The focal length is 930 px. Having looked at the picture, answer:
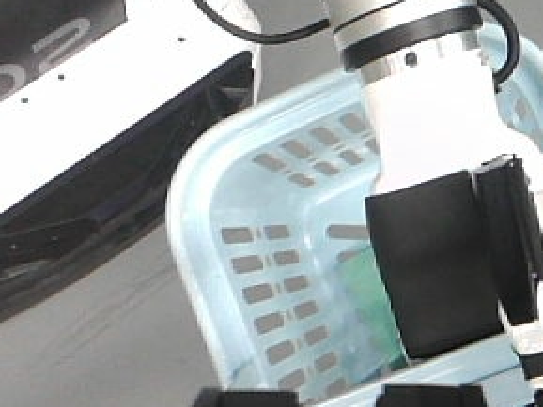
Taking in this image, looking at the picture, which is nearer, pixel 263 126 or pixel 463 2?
pixel 463 2

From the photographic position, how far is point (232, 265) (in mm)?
596

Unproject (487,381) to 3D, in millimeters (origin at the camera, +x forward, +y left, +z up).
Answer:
(401, -94, -78)

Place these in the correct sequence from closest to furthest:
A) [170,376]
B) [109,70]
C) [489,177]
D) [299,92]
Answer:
[489,177], [299,92], [109,70], [170,376]

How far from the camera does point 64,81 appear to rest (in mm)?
866

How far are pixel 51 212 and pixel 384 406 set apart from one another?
83.2cm

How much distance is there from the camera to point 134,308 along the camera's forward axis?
3.638 ft

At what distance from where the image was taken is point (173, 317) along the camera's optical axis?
110.9cm

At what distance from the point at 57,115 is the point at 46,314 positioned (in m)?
0.324

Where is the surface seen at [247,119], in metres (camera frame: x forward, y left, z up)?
(0.546, 0.015, 0.049)

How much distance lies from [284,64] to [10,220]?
0.424 metres

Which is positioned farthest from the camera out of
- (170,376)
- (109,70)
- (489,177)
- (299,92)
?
(170,376)

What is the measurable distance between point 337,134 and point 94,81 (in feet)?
1.015

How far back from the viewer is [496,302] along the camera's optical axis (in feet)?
1.249

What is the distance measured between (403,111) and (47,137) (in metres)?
0.552

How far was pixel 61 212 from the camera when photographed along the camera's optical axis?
0.920 m

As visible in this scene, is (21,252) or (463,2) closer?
(463,2)

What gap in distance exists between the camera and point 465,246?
37.7cm

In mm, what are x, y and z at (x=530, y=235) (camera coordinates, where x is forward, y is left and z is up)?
(365, -103, -13)

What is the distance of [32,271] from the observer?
0.955 metres

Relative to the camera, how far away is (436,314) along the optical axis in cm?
39.1

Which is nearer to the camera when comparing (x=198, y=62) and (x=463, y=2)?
(x=463, y=2)

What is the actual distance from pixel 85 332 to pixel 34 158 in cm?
30.7
